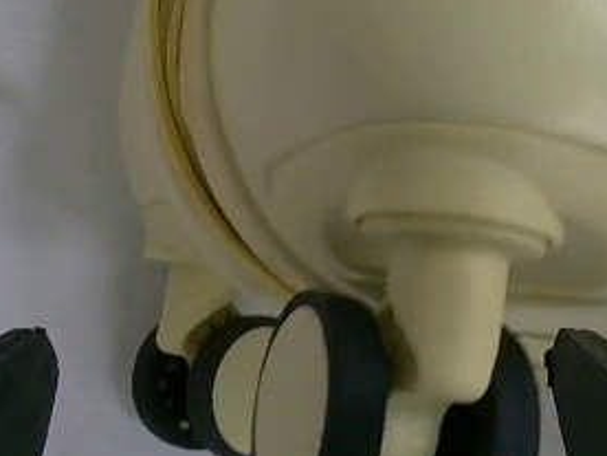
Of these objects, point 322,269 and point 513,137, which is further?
point 322,269

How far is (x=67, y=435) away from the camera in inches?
12.92

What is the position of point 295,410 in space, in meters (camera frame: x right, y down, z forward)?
(-0.001, 0.033, 0.153)

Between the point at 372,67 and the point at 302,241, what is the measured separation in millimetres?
45

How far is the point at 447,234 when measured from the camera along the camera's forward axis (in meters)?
0.146

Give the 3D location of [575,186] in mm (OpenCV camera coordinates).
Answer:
(48, -7, 149)

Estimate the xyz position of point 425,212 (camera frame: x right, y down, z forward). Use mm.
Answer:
(21, -3, 144)

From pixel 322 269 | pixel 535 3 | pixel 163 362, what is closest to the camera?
pixel 535 3

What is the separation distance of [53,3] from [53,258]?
0.100 meters

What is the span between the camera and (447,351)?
0.146 metres

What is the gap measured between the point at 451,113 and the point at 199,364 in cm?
16.9

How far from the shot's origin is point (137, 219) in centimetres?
34.9

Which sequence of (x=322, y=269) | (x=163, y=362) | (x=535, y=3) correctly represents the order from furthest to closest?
(x=163, y=362), (x=322, y=269), (x=535, y=3)

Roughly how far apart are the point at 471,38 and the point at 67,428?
247mm

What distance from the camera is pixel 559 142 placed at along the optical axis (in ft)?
0.474

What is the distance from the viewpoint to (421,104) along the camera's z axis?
0.144m

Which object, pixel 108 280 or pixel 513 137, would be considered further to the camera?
pixel 108 280

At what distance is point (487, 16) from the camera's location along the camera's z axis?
139 mm

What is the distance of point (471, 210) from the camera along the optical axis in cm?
14.4

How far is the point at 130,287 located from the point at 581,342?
0.237m

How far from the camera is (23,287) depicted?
0.327 m

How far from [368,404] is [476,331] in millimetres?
22
